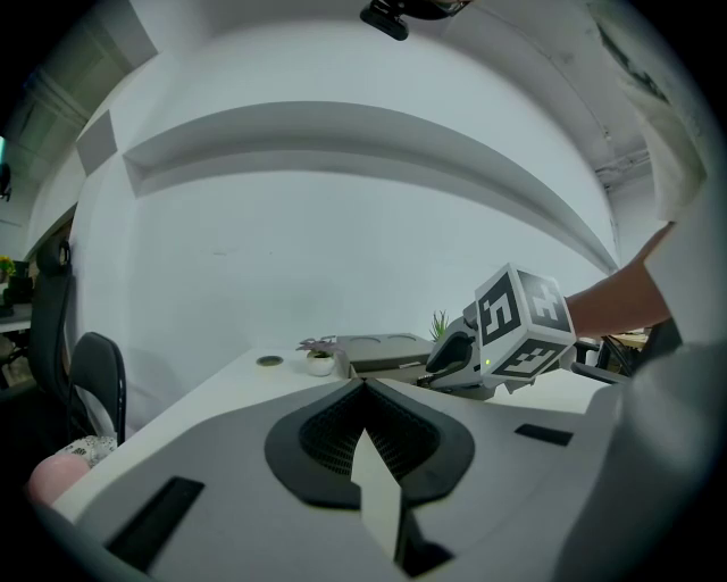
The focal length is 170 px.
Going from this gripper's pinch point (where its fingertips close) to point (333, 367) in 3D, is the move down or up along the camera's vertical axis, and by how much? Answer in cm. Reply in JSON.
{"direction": "down", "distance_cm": 10.1}

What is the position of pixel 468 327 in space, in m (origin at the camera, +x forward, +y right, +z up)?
(0.208, 0.143, -0.049)

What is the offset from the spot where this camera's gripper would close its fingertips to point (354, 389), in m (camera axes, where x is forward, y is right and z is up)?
(-0.018, -0.012, -0.004)

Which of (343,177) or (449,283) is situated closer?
(343,177)

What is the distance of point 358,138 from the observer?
48.3 cm

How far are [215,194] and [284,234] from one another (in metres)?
0.31

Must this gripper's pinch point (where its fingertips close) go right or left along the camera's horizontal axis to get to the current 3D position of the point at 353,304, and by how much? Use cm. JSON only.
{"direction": "left", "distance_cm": 3.4}

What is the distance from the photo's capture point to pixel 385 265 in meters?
0.52

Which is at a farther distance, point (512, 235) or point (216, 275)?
point (512, 235)

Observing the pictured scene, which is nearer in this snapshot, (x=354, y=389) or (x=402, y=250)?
(x=354, y=389)

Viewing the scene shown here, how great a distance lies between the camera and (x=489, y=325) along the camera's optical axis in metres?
0.14

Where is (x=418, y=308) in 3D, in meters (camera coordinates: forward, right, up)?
(0.544, 0.183, -0.055)

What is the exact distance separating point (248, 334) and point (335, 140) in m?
0.71

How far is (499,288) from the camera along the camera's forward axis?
0.13 metres

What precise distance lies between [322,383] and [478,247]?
0.70 meters

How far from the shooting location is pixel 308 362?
1.054 feet

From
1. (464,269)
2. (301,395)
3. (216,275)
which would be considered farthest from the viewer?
(464,269)

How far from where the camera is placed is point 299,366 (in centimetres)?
36.7

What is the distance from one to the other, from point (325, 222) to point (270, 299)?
0.28 m

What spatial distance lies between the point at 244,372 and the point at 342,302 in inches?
12.17

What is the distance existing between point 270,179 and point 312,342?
0.52 m

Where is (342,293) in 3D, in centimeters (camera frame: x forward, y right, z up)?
(50.2, -6.0, -0.6)

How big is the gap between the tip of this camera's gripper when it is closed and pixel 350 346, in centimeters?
30.3

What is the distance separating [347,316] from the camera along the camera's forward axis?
1.658 feet

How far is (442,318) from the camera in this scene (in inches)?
17.82

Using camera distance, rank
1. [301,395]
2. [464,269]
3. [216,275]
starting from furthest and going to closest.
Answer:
[464,269]
[216,275]
[301,395]

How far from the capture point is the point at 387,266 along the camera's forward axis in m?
0.52
